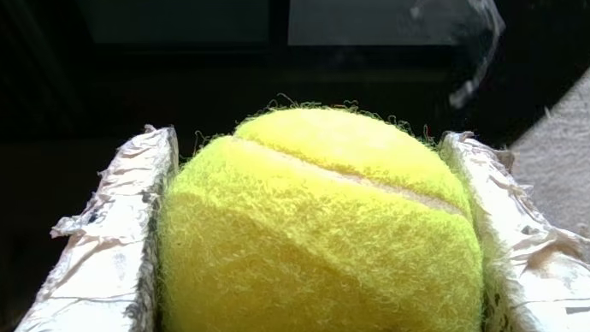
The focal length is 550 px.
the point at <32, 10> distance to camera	312 mm
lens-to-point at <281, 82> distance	299 mm
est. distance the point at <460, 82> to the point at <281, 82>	98 mm
